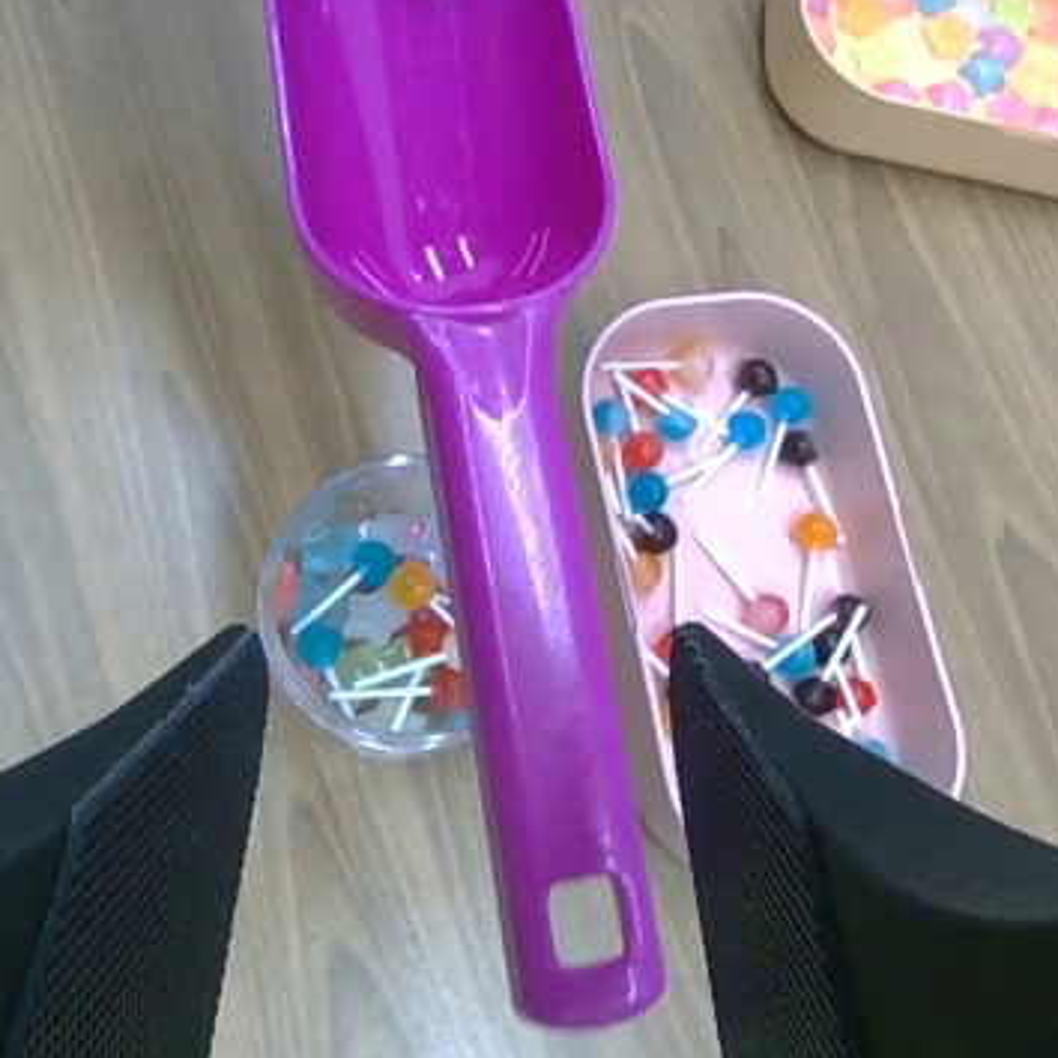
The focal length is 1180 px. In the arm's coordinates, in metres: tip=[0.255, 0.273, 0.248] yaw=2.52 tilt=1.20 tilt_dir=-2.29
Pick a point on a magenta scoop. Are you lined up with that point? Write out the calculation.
Magenta scoop: pixel (446, 159)
Spot straight below the gripper: (317, 790)
Offset right in the picture ≈ 0.008 m
Offset up in the picture ≈ 0.112 m
Picture right, in the arm's axes = (cos(yaw), sin(yaw)) = (cos(2.52), sin(2.52)) = (-0.813, 0.582)
Picture up, in the arm's axes = (-sin(yaw), cos(yaw)) = (-0.582, -0.813)
Move = offset right * picture right + offset up * picture up = 0.008 * (-0.813, 0.582) + 0.112 * (-0.582, -0.813) = (-0.072, -0.086) m
Target = tip + move = (0.255, 0.273) + (-0.072, -0.086) = (0.183, 0.187) m
Length of the move = sqrt((-0.072)^2 + (-0.086)^2) = 0.112 m
Lined up (within 0.02 m)? 0.112 >= 0.02, so no
